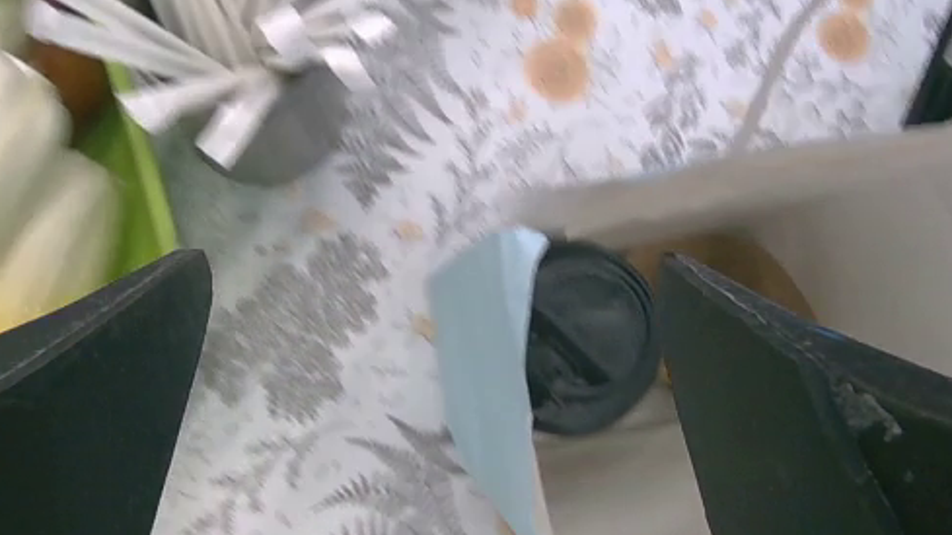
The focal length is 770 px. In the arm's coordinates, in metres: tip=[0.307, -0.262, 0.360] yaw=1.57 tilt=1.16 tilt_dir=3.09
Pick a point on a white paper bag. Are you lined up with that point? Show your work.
White paper bag: pixel (927, 277)
Where the gripper would land if it went straight down: (375, 358)
Offset right in the image: about 0.237 m
Offset up in the image: about 0.029 m
Image right, in the arm's axes = (cos(yaw), sin(yaw)) = (cos(1.57), sin(1.57)) = (0.001, 1.000)
Image up, in the arm's axes = (-sin(yaw), cos(yaw)) = (-1.000, 0.001)
Move = offset right * image right + offset up * image up = 0.237 * (0.001, 1.000) + 0.029 * (-1.000, 0.001) = (-0.029, 0.237) m
New position = tip + move = (0.307, -0.262) + (-0.029, 0.237) = (0.278, -0.025) m
Length of the move = sqrt((-0.029)^2 + 0.237^2) = 0.239 m
Lined up (within 0.02 m)? 0.239 >= 0.02, so no
